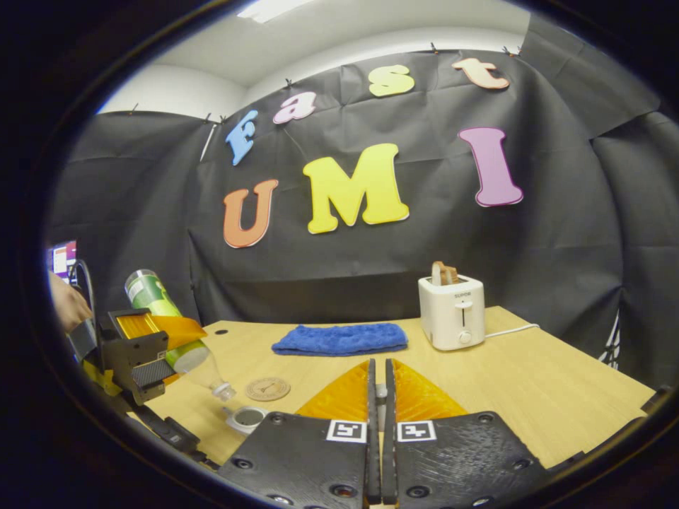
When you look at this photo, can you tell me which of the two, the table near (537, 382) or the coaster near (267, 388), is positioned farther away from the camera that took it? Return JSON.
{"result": "coaster"}
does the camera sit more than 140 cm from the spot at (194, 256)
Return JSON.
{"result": false}
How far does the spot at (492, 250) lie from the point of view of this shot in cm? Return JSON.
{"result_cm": 52.6}
